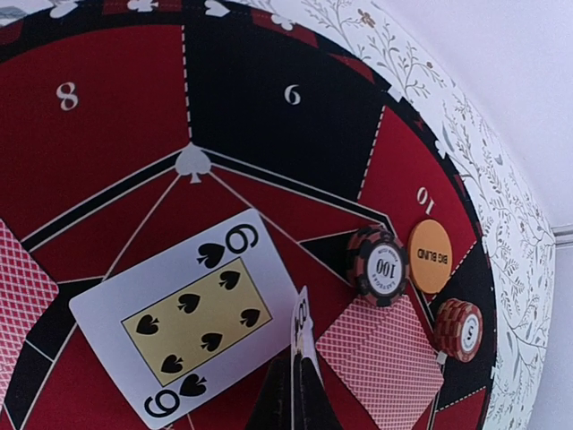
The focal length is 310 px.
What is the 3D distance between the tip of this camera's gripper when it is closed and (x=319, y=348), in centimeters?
4.7

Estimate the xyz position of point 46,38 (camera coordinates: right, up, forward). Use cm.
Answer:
(-11.3, 8.2, 9.5)

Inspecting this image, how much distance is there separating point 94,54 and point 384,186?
0.559ft

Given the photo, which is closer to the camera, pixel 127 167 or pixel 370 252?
pixel 127 167

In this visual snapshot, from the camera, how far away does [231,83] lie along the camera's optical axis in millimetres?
138

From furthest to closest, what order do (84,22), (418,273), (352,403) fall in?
(418,273) > (352,403) > (84,22)

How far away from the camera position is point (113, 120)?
10.8cm

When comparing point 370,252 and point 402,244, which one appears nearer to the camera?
point 370,252

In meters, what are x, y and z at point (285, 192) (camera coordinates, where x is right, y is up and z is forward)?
(-0.001, 0.010, 0.142)

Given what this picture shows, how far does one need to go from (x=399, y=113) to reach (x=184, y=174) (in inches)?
6.03

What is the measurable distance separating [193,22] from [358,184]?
125 millimetres

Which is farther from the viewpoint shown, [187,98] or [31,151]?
[187,98]

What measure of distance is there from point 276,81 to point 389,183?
8.9cm

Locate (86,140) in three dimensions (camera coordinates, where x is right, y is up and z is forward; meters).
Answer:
(-0.081, 0.029, 0.102)

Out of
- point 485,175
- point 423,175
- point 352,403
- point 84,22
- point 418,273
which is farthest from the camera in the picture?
point 485,175

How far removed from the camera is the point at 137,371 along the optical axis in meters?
0.097

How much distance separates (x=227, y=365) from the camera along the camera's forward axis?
0.115 meters

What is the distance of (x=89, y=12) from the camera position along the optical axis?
0.106m

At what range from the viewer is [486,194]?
25.4 cm

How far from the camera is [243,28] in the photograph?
147 mm

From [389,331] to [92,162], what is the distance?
0.171 m

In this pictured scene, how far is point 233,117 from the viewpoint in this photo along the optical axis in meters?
0.135

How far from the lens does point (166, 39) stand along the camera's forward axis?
124mm

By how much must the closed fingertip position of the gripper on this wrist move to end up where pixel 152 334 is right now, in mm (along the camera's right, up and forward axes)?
(-53, 6, 10)

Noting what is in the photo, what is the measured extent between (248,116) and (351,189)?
0.218 feet

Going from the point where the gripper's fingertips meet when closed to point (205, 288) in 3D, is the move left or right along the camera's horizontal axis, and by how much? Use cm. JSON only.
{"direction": "left", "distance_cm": 3.4}

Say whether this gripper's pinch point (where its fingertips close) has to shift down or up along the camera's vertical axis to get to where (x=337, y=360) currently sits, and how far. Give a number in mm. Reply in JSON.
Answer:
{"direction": "down", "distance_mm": 21}
